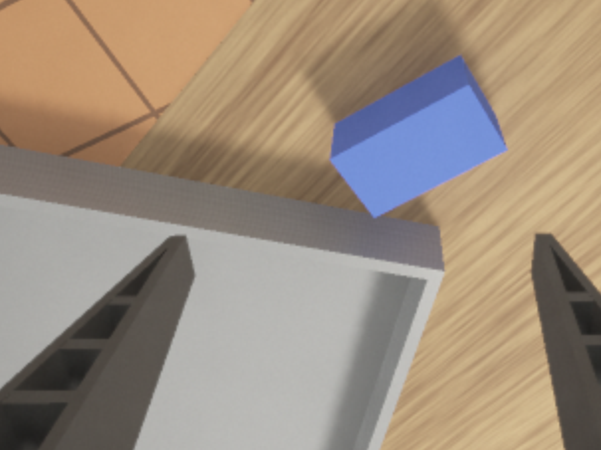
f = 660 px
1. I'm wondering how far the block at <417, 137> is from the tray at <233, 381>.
160 mm.
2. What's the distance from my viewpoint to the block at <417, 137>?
209 mm.
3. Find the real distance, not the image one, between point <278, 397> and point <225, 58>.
166 mm.
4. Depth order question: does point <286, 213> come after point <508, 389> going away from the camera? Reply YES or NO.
NO.
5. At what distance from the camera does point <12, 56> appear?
235 mm.
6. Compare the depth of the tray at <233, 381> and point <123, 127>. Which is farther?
The tray at <233, 381>.
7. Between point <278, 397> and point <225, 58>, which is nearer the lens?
Point <225, 58>.
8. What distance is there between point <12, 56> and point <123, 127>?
41 mm.
